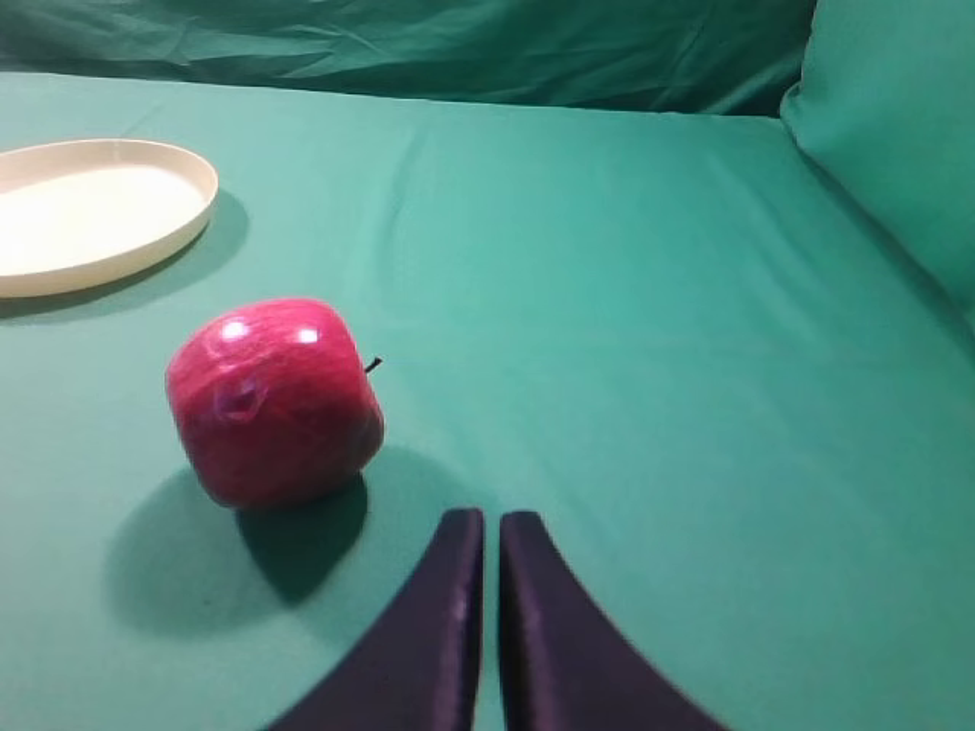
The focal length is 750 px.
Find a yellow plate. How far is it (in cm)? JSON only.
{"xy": [92, 206], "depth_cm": 48.3}
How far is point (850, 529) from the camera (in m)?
0.298
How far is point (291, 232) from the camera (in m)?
0.487
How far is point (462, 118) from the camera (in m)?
0.666
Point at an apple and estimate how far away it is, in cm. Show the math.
Position in the image: (276, 399)
Endpoints: (251, 305), (310, 499)
Apparent size = √((310 − 251)² + (499 − 305)²) = 203 px
True size ≈ 7.4 cm
Depth = focal length × true size ÷ apparent size = 750 × 7.4 ÷ 203 = 27.3 cm
